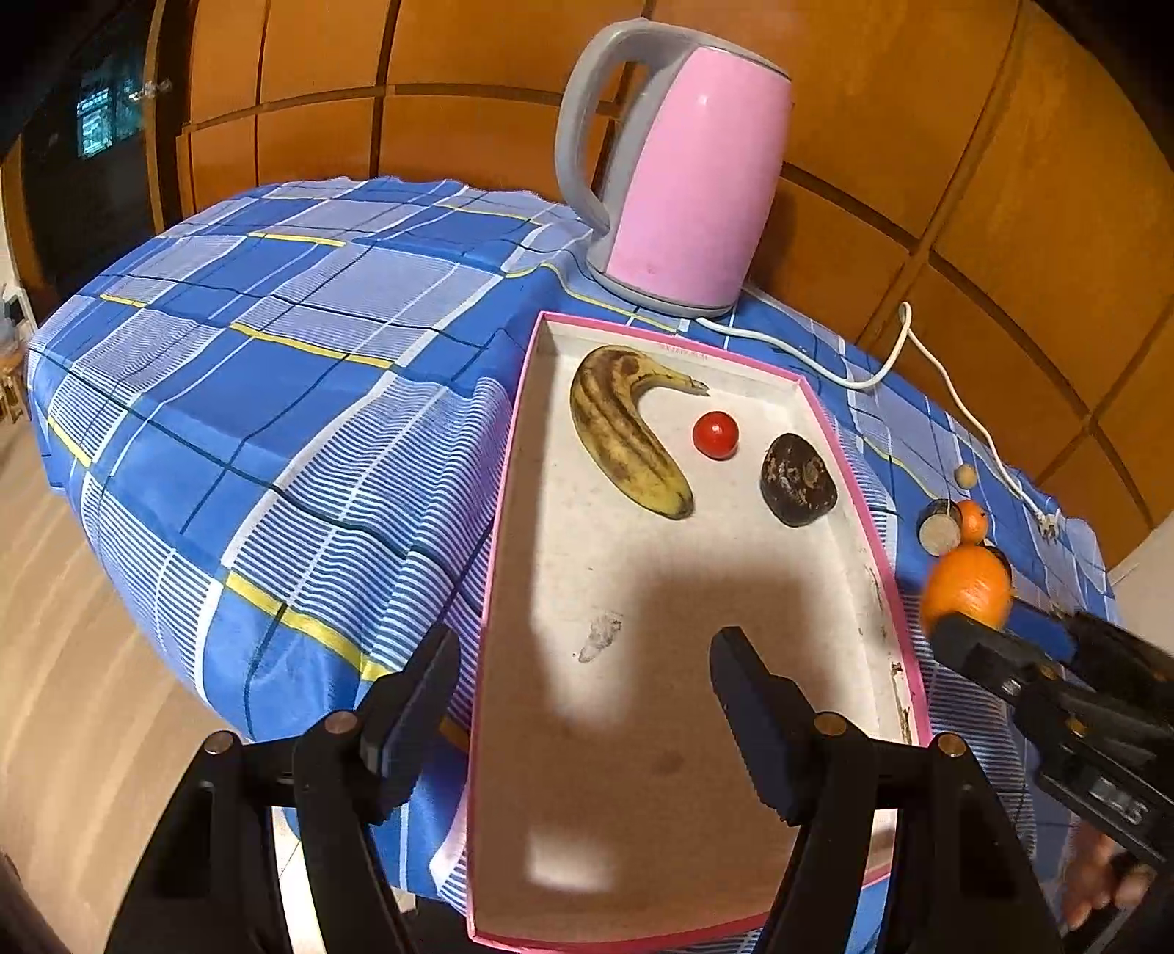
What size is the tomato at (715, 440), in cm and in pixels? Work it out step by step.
Physical size ≈ 2.6 cm
Edges: (715, 411), (715, 459)
Size in the image = 459 - 411 = 48 px
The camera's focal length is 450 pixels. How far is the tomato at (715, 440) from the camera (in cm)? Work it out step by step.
Distance = focal length · physical size / size in the image = 450 · 2.6 / 48 = 24.4 cm
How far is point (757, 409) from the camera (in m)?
0.284
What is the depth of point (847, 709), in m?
0.167
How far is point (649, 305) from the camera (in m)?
0.336
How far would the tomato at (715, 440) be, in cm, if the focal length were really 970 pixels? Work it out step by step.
Distance = focal length · physical size / size in the image = 970 · 2.6 / 48 = 52.5 cm
